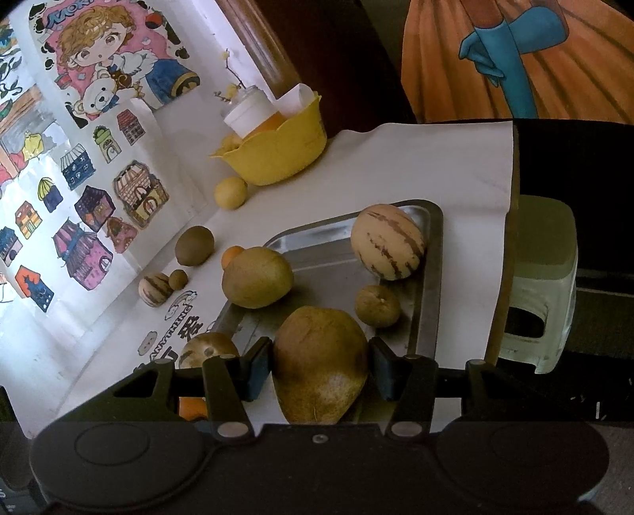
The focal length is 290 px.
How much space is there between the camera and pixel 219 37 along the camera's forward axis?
45.4 cm

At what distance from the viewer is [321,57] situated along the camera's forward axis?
0.511 meters

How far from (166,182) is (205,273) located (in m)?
0.206

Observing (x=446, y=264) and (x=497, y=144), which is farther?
(x=497, y=144)

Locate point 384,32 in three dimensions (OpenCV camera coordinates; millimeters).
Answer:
(146, -538, 488)

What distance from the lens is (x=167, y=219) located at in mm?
467

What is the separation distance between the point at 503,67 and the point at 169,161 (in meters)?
0.687

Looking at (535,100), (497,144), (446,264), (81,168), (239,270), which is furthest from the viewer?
(535,100)

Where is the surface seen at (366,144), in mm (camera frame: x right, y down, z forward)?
(76, -209, 449)

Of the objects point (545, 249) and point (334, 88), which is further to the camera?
point (334, 88)

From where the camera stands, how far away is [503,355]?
629mm

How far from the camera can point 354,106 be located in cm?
60.3

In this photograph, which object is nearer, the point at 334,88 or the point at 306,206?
the point at 306,206

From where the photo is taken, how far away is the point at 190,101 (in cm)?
46.1

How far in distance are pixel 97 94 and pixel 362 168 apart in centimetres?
46.8

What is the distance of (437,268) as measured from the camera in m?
0.185

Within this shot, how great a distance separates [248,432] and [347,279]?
7.86 inches

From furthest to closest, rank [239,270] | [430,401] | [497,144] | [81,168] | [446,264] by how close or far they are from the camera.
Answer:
[81,168] > [497,144] > [239,270] > [446,264] > [430,401]

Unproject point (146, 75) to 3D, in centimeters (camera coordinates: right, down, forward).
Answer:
(-31.6, -36.1, 38.1)

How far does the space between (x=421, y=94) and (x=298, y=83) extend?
304 millimetres

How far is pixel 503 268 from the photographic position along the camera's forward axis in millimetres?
182

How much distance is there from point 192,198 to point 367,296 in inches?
17.21

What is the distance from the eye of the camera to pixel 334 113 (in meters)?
0.553
